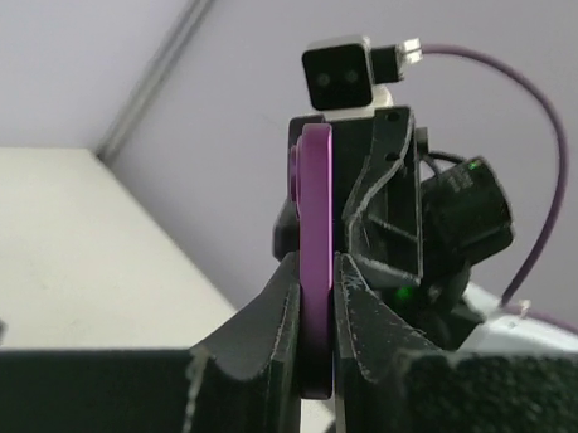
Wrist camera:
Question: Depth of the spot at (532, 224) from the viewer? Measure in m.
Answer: 0.725 m

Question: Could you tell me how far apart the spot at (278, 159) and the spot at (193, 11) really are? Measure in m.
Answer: 0.313 m

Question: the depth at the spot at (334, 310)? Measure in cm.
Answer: 10.6 cm

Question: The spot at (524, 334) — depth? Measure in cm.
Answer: 38.8 cm

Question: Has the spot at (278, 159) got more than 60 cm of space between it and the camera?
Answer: yes

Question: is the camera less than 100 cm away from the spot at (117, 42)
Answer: yes

